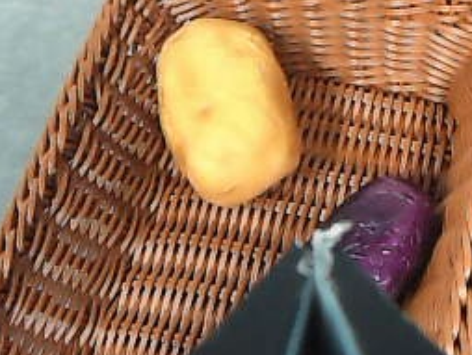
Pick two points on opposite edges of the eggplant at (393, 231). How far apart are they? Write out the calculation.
Physical size ~ 3.8 cm
Endpoints: (356, 194), (425, 262)
Size in the image = sqrt((425 - 356)**2 + (262 - 194)**2) = 97 px
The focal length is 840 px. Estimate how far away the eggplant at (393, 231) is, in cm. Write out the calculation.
Depth = focal length * physical size / size in the image = 840 * 3.8 / 97 = 32.9 cm
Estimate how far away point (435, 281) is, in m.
0.319
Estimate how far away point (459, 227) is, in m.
0.313
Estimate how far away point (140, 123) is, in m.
0.387
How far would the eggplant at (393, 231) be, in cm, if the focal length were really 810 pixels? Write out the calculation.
Depth = focal length * physical size / size in the image = 810 * 3.8 / 97 = 31.7 cm
